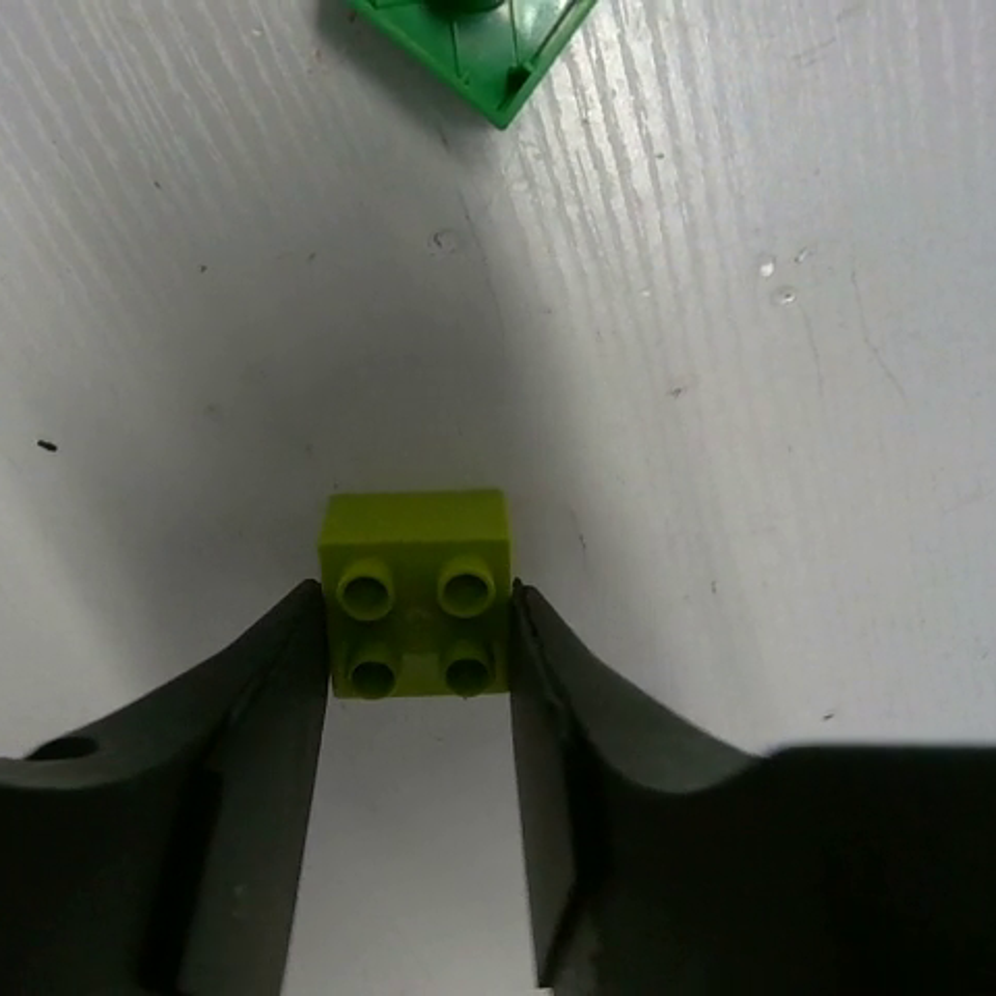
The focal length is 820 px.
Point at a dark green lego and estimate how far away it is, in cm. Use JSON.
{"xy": [492, 50], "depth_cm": 10.1}
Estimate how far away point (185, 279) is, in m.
0.131
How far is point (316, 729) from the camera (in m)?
0.129
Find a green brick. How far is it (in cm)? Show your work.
Position in the image: (416, 565)
Opposite edges: (413, 494), (419, 693)
Size in the image = sqrt((419 - 413)^2 + (693 - 494)^2) = 199 px
Real size ≈ 3.5 cm
Distance from the camera = focal length * real size / size in the image = 820 * 3.5 / 199 = 14.4 cm
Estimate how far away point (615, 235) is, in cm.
13.0
